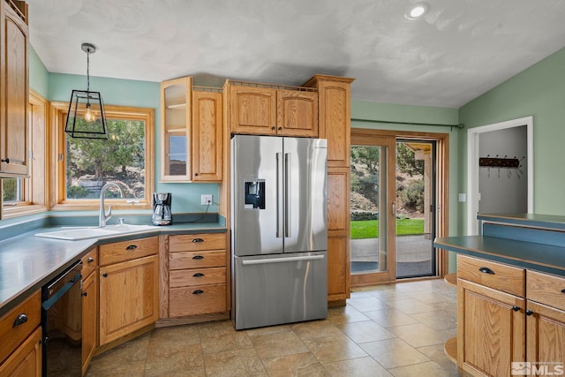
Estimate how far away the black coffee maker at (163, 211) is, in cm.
335.9
